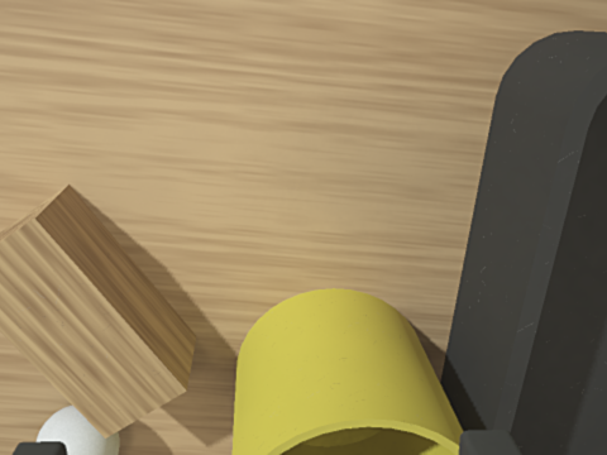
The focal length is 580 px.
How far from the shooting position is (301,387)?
203 millimetres

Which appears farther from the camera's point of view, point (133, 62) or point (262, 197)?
point (262, 197)

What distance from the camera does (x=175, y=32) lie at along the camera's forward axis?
0.218m

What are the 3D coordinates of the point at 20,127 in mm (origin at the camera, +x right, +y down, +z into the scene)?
(-113, -40, 226)

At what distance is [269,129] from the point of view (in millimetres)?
235

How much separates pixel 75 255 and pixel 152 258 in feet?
0.150

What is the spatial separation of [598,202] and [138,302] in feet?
0.649

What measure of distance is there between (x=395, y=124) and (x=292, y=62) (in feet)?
0.159

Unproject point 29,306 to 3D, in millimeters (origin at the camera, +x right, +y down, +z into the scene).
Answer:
(-102, 29, 211)

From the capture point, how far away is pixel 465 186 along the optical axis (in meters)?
0.250

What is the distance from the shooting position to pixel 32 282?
0.680ft

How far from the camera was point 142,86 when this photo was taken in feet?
0.736

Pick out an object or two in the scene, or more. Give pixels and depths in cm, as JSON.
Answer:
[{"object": "block", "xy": [81, 312], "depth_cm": 21.3}]

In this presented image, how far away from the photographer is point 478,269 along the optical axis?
0.246 metres

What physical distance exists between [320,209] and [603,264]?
12.9 centimetres

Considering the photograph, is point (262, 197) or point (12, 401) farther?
point (12, 401)

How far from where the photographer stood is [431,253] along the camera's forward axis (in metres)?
0.261

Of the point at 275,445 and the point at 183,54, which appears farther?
the point at 183,54
